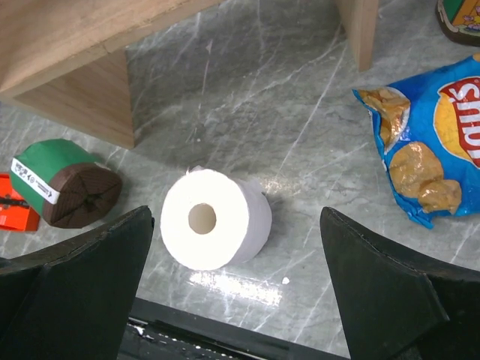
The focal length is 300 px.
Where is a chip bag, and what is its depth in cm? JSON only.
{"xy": [428, 142], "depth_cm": 31.6}
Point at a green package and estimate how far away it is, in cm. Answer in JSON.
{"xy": [66, 184], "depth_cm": 39.9}
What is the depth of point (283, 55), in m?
0.44
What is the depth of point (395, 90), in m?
0.35
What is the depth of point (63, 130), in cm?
57.0
